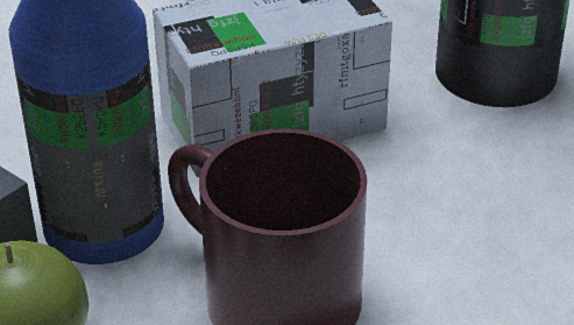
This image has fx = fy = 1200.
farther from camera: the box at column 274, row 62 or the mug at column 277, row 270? box
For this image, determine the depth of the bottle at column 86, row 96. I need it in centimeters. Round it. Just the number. 55
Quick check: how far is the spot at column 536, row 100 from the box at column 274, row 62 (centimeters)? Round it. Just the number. 18
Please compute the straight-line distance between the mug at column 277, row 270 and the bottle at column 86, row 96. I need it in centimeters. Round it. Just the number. 12
